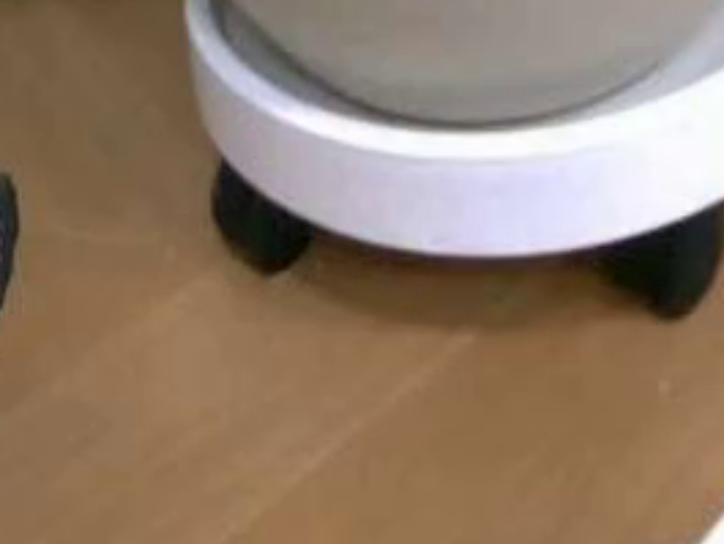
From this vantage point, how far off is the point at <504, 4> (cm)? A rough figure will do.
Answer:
Roughly 39 cm.
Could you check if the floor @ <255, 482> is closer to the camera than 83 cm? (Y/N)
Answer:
Y.
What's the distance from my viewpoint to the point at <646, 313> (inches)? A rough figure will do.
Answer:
Roughly 19 in.
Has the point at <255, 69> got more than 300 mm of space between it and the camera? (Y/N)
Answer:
Y.
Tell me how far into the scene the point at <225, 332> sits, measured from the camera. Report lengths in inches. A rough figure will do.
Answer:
Roughly 21 in.
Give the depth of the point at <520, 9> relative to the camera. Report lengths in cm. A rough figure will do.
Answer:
Roughly 39 cm.
